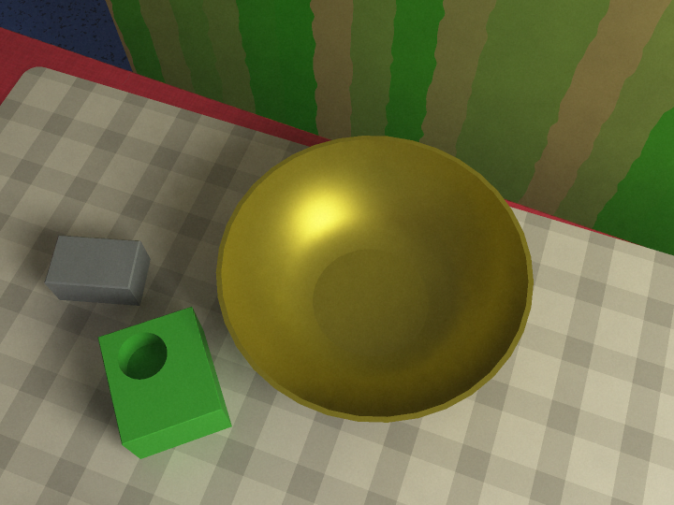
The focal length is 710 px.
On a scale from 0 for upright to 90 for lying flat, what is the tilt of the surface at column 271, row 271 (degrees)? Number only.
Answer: 46
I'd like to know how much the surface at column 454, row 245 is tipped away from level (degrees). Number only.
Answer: 44
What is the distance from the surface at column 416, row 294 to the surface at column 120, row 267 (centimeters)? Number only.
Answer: 18.8
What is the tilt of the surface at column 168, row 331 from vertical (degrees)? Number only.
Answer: 90
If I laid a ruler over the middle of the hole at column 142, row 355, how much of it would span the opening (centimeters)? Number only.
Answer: 2.8
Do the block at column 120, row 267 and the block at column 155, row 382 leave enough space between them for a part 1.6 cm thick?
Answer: yes
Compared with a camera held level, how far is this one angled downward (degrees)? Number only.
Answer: 63
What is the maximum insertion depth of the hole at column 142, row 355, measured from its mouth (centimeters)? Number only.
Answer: 2.0
